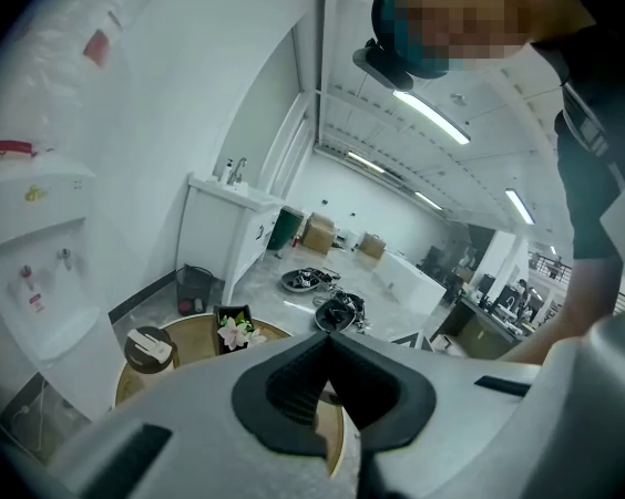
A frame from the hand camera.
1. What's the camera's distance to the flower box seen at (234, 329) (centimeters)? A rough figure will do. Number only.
39
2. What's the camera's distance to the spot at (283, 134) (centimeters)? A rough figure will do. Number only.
240
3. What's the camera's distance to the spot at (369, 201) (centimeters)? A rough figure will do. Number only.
512
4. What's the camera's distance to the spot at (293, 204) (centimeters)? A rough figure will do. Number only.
528
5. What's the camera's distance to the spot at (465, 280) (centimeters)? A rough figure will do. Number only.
378
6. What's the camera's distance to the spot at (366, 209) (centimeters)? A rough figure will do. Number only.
518
